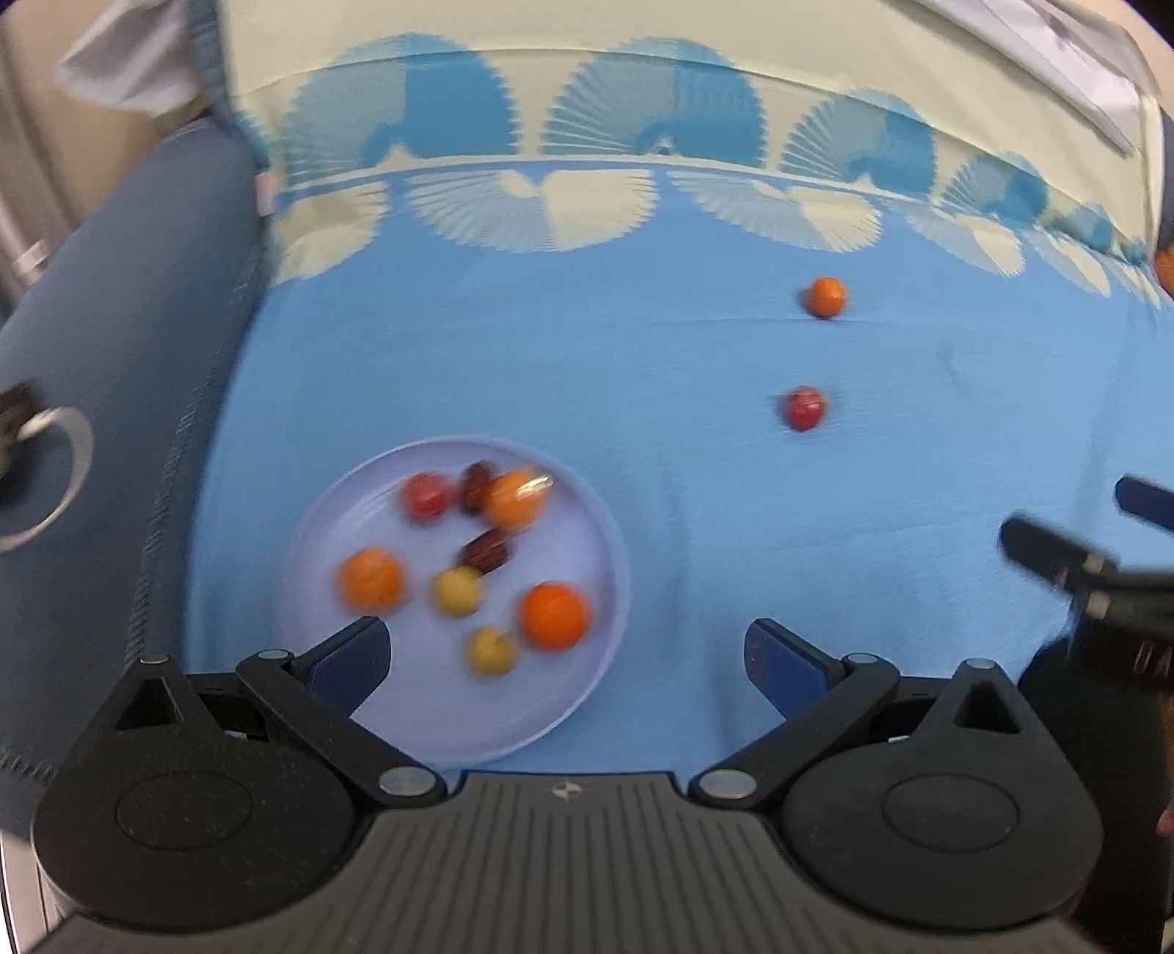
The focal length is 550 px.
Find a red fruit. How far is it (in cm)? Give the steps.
Location: (425, 494)
Endpoints: (399, 497), (451, 497)
Size in the image = 451 − 399 = 52 px
True size ≈ 3.2 cm
Distance from the camera = focal length × true size / size in the image = 550 × 3.2 / 52 = 33.8 cm
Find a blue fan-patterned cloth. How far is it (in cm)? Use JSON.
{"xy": [596, 303], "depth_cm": 44.2}
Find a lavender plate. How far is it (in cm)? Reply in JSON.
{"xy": [450, 717], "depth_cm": 26.4}
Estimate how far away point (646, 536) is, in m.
0.327
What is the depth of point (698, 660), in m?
0.285
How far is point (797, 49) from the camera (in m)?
0.438
